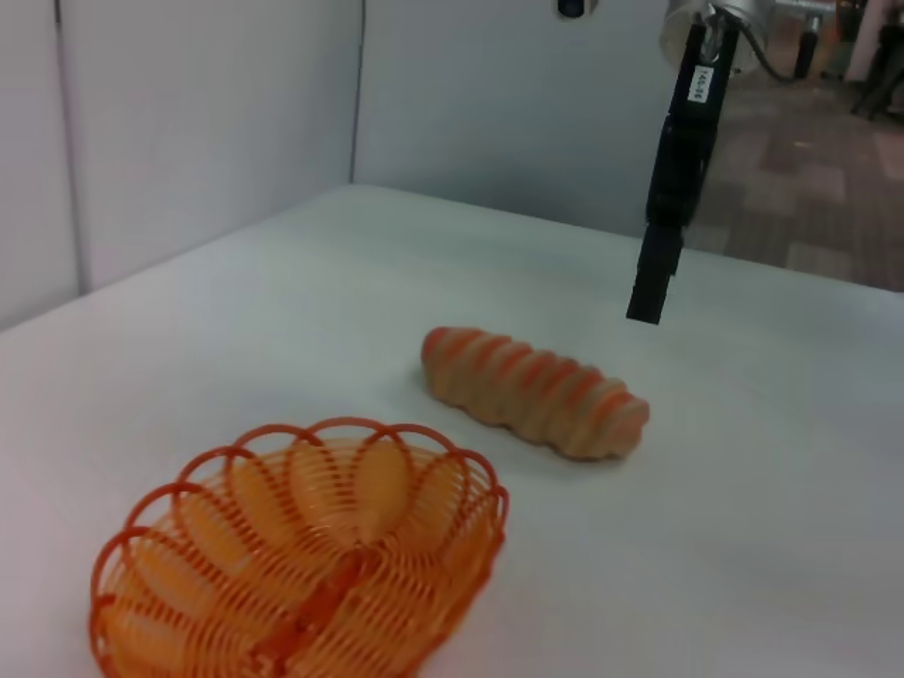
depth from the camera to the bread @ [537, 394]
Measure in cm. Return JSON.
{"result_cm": 46.2}
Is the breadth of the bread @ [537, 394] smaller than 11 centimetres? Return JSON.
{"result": true}
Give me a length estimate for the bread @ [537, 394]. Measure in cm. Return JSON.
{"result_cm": 13.4}
